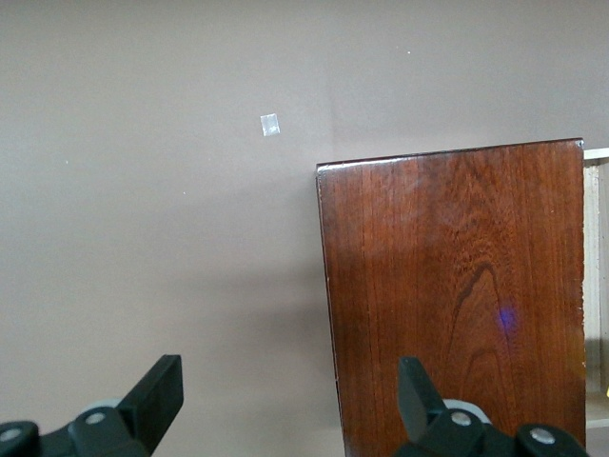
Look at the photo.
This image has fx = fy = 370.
Between the point at (495, 31) and the point at (490, 165), which is at greater depth?
point at (495, 31)
Could you check which is nearer to the camera, the point at (26, 17) or the point at (420, 347)?
point at (420, 347)
how far away is the point at (273, 355) from the point at (533, 90)
Give it in mm.
570
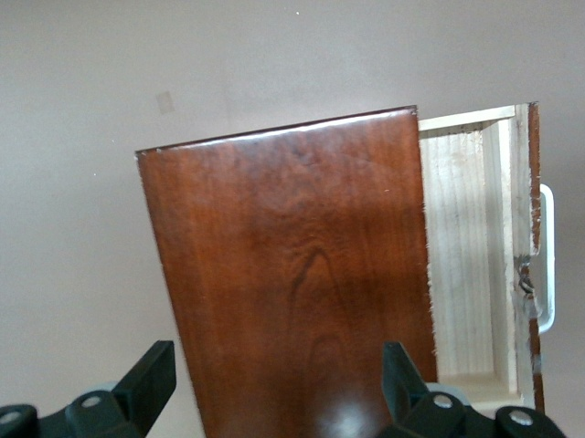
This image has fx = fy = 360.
Between the point at (26, 407) and the point at (486, 182), which is at greater depth?
point at (486, 182)
Could you check which is nearer to the camera, the point at (64, 276) or the point at (58, 41)?
point at (58, 41)
how far away is the point at (543, 349) from the point at (26, 407)
Give it in mm.
654
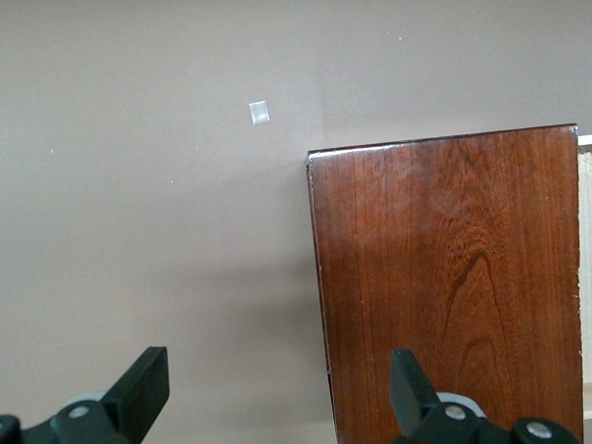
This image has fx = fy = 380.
Between the point at (132, 185) and the point at (512, 348), which is at greater depth?
point at (132, 185)
how far away is the point at (75, 221) from the point at (512, 348)
Give it in mm.
603
